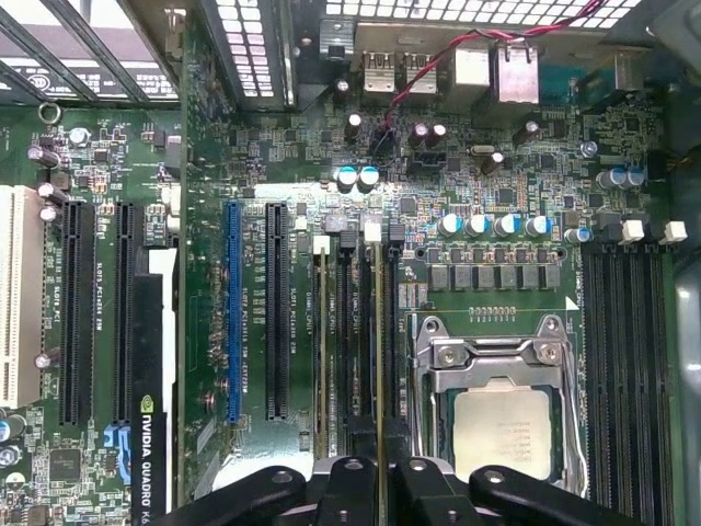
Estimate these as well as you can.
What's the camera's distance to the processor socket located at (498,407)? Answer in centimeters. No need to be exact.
Approximately 19 cm.
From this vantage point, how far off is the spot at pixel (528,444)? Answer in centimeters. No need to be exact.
19 cm, roughly.
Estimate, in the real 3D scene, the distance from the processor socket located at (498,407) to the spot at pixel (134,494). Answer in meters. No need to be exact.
The distance is about 0.14 m.
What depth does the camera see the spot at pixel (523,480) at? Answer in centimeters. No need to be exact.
Approximately 11 cm.
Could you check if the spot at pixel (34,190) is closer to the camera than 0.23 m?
Yes
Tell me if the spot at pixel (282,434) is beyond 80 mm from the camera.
Yes
